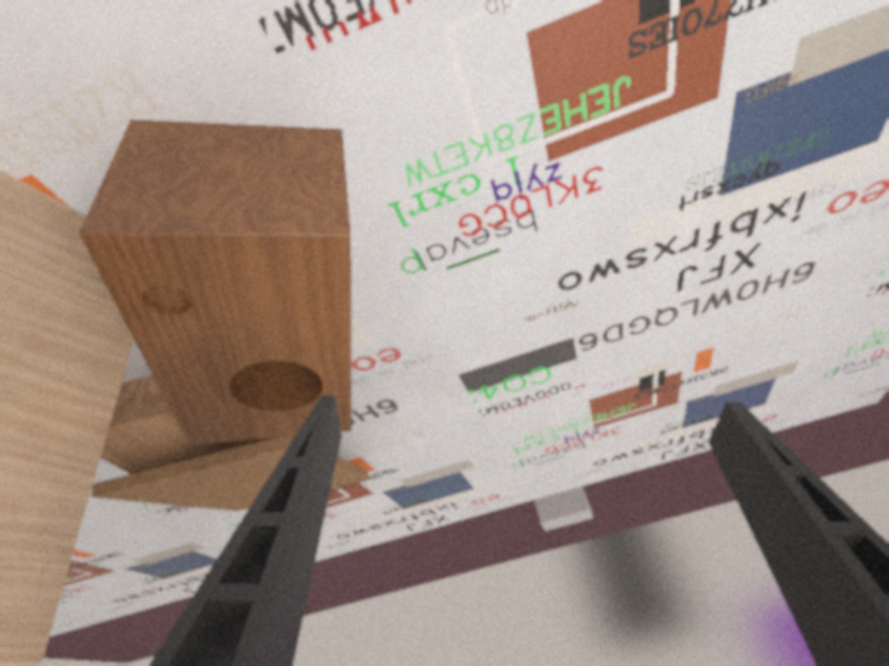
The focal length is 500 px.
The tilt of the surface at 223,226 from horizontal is 88°.
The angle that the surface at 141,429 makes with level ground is 1°.
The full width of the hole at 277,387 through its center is 0.039 metres.
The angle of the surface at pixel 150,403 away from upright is 0°.
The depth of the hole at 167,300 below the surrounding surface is 0.004 metres.
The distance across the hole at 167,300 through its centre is 0.015 metres.
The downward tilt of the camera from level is 39°.
